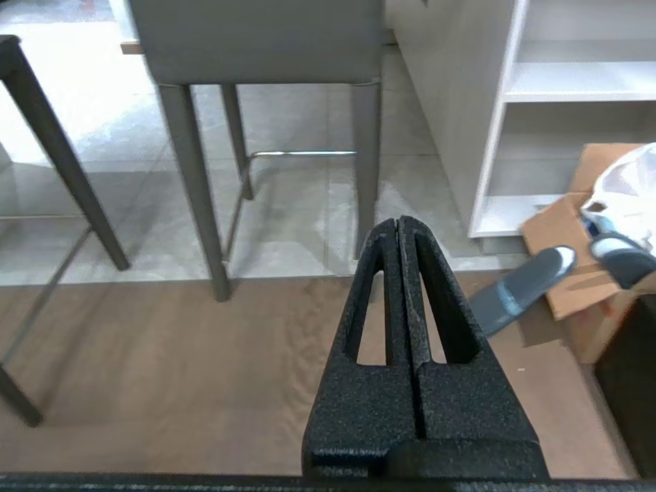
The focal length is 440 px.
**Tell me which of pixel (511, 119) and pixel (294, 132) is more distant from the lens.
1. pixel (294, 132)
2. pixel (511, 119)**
1.

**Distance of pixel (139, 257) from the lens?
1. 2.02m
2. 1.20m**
2.

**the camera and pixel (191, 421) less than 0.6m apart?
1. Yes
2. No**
2.

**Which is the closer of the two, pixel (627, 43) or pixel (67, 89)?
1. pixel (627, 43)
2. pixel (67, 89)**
1.

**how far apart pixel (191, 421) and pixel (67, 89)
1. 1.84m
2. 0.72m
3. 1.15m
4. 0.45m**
1.

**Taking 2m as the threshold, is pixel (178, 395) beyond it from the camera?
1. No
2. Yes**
1.

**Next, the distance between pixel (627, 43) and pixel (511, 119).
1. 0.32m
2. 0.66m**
1.

